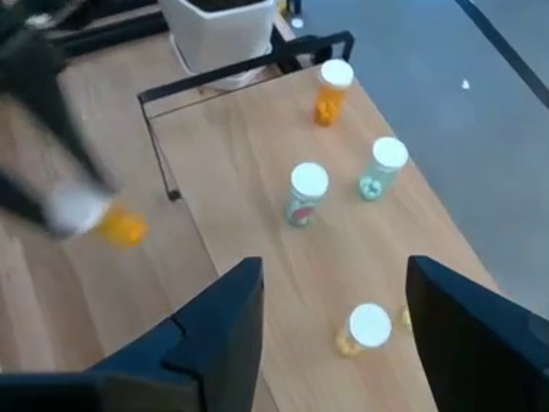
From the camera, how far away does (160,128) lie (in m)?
0.404

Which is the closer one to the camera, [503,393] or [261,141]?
[503,393]

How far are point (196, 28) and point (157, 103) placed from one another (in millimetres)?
129

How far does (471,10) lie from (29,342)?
2064 mm

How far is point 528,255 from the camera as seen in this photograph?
1.463 meters

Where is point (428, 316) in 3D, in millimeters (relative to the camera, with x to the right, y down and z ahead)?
(31, 22, 91)

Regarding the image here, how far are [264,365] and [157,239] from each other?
0.230 meters

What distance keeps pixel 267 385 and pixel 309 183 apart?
0.142 meters

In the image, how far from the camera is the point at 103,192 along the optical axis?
10.10 inches

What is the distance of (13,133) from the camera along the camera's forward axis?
553 millimetres

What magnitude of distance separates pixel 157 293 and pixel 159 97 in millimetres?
209

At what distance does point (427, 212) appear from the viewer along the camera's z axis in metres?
0.385

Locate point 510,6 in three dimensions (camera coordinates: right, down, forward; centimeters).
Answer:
(103.9, -87.8, 196.8)

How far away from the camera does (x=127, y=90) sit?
0.591 metres

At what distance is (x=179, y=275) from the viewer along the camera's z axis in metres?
0.498

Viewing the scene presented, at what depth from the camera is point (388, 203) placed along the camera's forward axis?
38.5 cm

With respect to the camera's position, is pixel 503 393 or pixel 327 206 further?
pixel 327 206

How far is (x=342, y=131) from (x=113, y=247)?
0.890 feet

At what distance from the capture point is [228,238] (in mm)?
366

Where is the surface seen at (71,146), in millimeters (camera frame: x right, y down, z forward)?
(-103, -30, 241)

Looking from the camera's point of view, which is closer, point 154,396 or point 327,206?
point 154,396

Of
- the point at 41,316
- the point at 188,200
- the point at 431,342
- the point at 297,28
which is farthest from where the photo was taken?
the point at 297,28

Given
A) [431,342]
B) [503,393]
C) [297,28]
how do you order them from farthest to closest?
[297,28] > [431,342] > [503,393]
